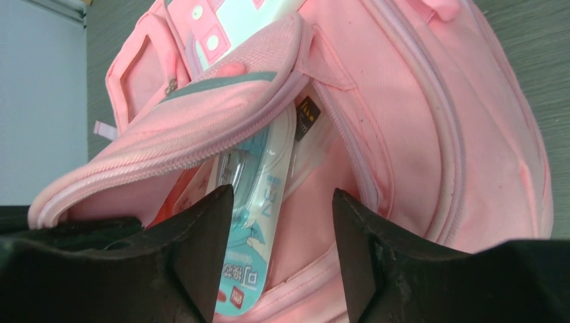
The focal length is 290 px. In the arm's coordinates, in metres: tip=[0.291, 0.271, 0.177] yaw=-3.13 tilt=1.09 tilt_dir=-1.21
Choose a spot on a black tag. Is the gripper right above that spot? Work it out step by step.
Black tag: at (305, 121)
Where the gripper would land: (314, 194)
Error right in the image ≈ -0.003 m
Error up in the image ≈ 0.046 m
Image right, in the arm's axes = (cos(yaw), sin(yaw)) = (cos(-3.13), sin(-3.13)) = (-1.000, -0.012)
Image up, in the arm's axes = (-sin(yaw), cos(yaw)) = (0.012, -1.000)
Move = error right · image right + error up · image up = -0.003 · (-1.000, -0.012) + 0.046 · (0.012, -1.000) = (0.004, -0.046) m
Target = tip + move = (0.291, 0.271) + (0.004, -0.046) = (0.295, 0.225) m
Distance to move = √(0.004² + (-0.046)²) = 0.046 m
Lined up (within 0.02 m)? 0.046 ≥ 0.02, so no
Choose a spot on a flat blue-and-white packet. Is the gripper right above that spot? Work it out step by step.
Flat blue-and-white packet: at (259, 202)
Where the gripper would land: (314, 194)
Error right in the image ≈ -0.037 m
Error up in the image ≈ -0.006 m
Image right, in the arm's axes = (cos(yaw), sin(yaw)) = (cos(-3.13), sin(-3.13)) = (-1.000, -0.012)
Image up, in the arm's axes = (-sin(yaw), cos(yaw)) = (0.012, -1.000)
Move = error right · image right + error up · image up = -0.037 · (-1.000, -0.012) + (-0.006) · (0.012, -1.000) = (0.037, 0.006) m
Target = tip + move = (0.291, 0.271) + (0.037, 0.006) = (0.328, 0.277) m
Distance to move = √(0.037² + 0.006²) = 0.037 m
Lined up (within 0.02 m)? 0.037 ≥ 0.02, so no
